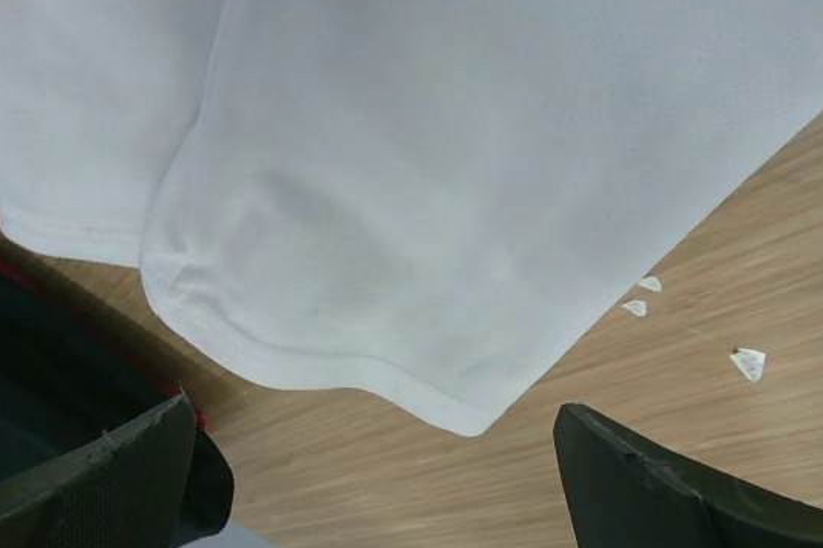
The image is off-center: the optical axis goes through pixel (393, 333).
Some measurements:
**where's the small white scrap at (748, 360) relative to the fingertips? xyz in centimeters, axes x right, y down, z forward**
(11.4, -1.0, 3.8)

